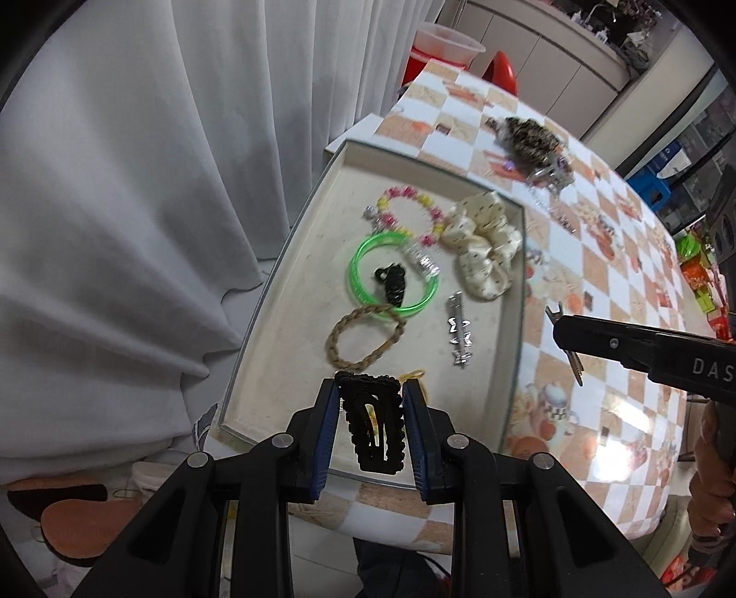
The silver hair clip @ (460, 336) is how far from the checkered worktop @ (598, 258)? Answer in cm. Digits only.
29.7
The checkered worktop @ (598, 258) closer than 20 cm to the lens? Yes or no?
No.
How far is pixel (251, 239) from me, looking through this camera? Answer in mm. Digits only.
669
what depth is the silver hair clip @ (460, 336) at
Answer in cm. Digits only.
24.6
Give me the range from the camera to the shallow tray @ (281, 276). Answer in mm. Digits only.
224
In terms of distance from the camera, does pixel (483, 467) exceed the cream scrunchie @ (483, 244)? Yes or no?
No.
